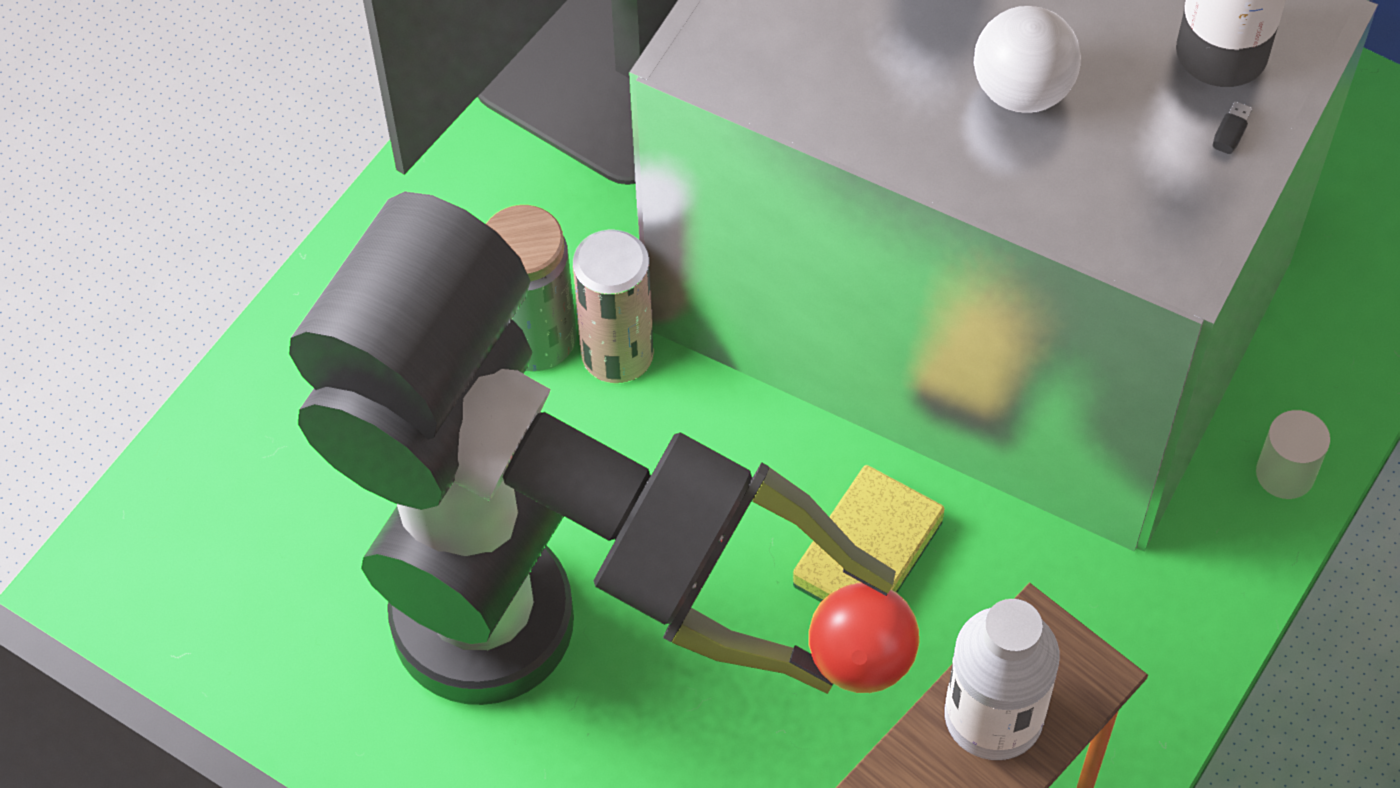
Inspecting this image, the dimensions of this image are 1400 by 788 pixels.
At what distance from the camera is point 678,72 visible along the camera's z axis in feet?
5.618

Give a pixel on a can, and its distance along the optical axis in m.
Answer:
(614, 306), 1.858 m

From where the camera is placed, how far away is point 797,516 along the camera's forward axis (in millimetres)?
1530

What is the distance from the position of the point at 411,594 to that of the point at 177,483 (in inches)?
11.03

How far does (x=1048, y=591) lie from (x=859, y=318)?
0.793 feet

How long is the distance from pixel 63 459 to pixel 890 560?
110.9cm

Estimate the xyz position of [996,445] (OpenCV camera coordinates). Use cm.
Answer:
(20.8, 3.6, 185.9)

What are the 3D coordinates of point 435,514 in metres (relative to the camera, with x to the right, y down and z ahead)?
(-0.164, 0.075, 1.642)

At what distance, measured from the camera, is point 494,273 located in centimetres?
149.5

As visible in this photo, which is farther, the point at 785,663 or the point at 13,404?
the point at 13,404

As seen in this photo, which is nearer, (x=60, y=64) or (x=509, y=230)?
(x=509, y=230)

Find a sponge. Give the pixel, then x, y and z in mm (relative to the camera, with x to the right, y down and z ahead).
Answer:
(876, 529), at (124, 95, 1868)

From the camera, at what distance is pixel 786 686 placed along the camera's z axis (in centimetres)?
183.6

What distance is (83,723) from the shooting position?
156.7 cm

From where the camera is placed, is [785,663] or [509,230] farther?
[509,230]

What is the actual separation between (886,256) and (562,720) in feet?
1.290

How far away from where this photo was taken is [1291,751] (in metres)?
2.484

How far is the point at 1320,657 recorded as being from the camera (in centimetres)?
253.1

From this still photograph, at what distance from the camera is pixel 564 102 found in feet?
6.800
